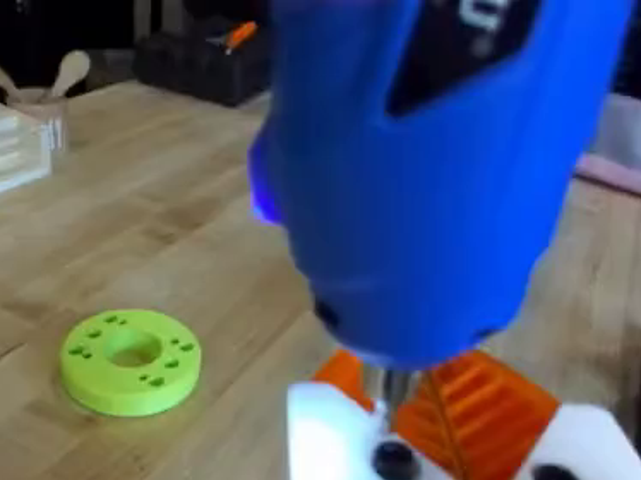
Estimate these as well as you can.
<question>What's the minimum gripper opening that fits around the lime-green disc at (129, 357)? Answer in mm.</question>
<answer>87mm</answer>
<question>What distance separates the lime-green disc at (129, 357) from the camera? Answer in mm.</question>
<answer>420mm</answer>
